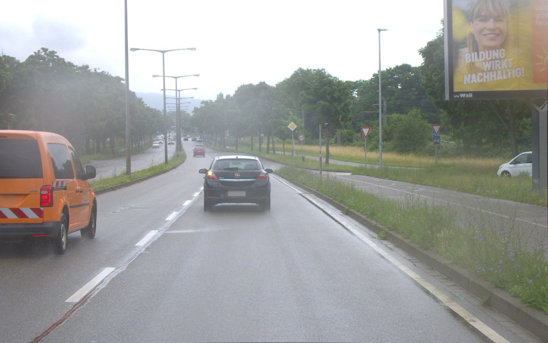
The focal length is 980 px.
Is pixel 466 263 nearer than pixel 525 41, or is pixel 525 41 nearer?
pixel 466 263

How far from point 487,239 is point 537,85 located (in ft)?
52.0

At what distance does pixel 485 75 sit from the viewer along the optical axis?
25544 mm

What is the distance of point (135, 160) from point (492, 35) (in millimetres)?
29041

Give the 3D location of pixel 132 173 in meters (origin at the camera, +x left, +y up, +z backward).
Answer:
(6.72, -0.24, -46.96)

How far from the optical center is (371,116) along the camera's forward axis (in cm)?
6058

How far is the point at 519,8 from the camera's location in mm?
25500

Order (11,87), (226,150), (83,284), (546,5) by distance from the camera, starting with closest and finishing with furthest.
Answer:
1. (83,284)
2. (226,150)
3. (546,5)
4. (11,87)

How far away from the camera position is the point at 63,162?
1354 centimetres

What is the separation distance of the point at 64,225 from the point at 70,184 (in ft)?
2.34

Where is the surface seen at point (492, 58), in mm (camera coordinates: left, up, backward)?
(-5759, 2834, -25561)

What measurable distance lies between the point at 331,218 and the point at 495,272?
11.7m

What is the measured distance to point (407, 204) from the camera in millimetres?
18061

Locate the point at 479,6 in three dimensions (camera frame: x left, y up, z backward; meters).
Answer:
(-5.39, 4.17, -25.47)

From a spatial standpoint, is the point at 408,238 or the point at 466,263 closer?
the point at 466,263

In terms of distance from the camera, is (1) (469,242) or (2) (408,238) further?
(2) (408,238)

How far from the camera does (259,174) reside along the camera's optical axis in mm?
23710

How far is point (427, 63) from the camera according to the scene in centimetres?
6362

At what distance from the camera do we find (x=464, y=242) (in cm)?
1326

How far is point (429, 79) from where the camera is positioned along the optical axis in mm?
66437

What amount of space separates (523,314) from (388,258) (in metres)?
4.87

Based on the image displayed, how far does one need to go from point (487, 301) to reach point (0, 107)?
7150cm

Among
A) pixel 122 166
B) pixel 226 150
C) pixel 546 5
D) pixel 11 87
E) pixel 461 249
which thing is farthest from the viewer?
pixel 11 87
